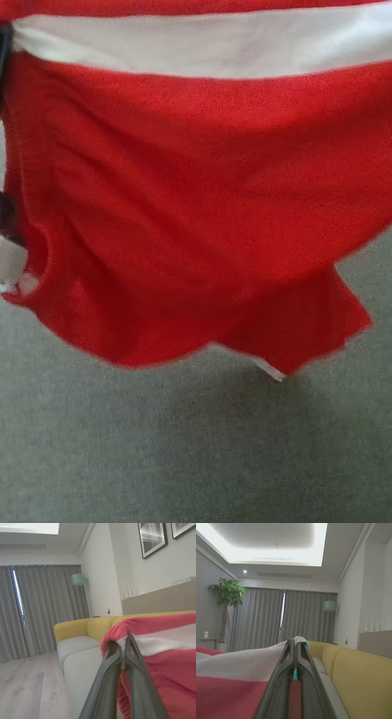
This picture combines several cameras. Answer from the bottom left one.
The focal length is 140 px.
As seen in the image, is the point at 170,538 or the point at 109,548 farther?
the point at 109,548

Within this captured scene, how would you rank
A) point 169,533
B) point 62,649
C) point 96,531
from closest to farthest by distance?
point 169,533 → point 62,649 → point 96,531

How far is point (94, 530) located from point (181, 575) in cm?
185.3

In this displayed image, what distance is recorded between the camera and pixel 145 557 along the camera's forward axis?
5.392 feet

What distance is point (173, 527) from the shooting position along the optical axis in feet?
3.95

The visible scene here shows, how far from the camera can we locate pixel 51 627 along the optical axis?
344.6 centimetres

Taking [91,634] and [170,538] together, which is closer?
[170,538]

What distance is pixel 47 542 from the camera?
303.3cm

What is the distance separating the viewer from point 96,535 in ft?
7.74

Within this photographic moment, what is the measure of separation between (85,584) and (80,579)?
0.46 m

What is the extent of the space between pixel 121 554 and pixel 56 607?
210.9cm

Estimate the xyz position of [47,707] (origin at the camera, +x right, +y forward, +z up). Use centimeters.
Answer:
(-43.7, 122.4, -75.1)

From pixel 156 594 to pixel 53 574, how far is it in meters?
2.87

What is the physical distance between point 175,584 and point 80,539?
2.54 m

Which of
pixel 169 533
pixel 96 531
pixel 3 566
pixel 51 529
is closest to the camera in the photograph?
pixel 169 533

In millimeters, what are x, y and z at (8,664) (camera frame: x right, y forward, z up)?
(-1757, 2944, -857)

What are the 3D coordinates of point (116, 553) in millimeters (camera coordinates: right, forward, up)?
(260, 1928, 946)

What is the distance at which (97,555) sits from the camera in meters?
2.49

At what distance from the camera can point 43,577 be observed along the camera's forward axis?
3.43 m

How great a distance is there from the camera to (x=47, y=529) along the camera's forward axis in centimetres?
263.4

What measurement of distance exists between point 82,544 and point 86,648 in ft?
7.91

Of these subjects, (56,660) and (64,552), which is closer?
(56,660)

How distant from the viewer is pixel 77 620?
2843 mm
